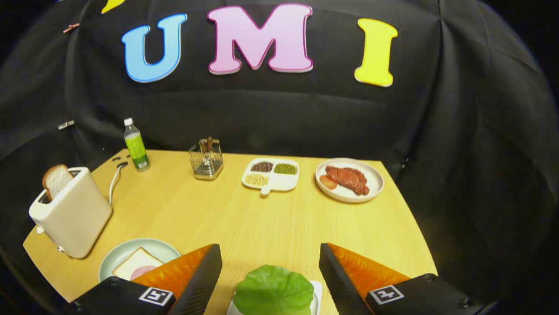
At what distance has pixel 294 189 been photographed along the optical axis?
1.762ft

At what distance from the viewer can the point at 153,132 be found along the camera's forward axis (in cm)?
77.7

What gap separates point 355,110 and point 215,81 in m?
0.524

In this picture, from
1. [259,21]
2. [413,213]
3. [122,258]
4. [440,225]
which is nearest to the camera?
[122,258]

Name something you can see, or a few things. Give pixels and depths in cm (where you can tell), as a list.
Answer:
- pale wooden tabletop (269, 213): 45.7 cm
- bread slice (137, 263): 25.4 cm
- pale green plate (111, 260)
- crinkled green leafy greens (274, 299)

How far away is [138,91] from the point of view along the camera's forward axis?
67.6 cm

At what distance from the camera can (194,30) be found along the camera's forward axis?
1.805 ft

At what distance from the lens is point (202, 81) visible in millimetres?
660

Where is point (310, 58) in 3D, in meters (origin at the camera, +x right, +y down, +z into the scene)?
(0.108, -0.386, 0.605)

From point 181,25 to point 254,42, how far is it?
0.312 metres

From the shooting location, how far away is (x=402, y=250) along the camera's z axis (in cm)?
32.4

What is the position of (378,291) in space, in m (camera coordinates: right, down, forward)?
(0.045, 0.068, 0.062)

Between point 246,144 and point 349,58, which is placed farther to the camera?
point 246,144

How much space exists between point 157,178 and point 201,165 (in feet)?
0.588

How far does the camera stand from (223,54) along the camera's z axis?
60.5 cm

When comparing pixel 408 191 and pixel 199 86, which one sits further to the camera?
pixel 408 191

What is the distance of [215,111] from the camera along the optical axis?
72.1cm

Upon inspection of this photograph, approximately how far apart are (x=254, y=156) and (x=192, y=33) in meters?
0.589
